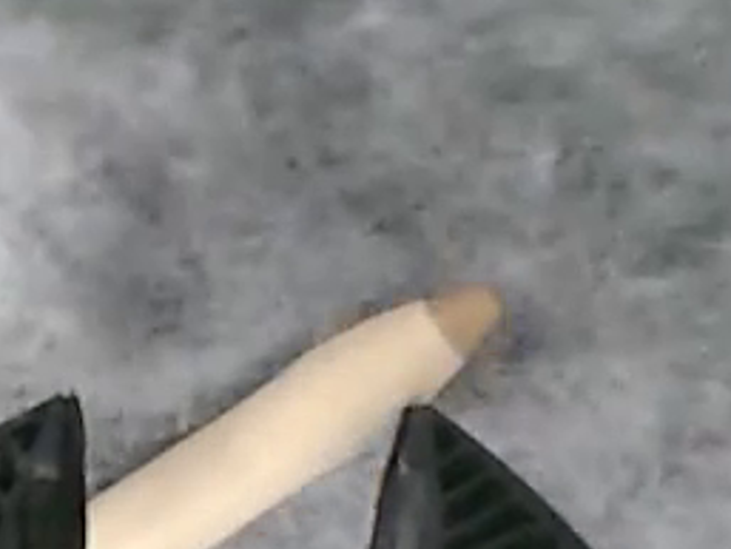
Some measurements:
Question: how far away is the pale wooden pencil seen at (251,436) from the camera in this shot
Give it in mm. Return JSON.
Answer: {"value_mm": 130}

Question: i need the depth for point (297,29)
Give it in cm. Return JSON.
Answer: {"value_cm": 12.0}

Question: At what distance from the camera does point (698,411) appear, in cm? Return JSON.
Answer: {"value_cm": 13.6}

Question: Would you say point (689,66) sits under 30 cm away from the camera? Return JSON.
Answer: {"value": true}

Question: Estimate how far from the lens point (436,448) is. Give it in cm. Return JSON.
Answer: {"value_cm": 11.8}

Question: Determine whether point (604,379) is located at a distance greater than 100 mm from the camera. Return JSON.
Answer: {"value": true}

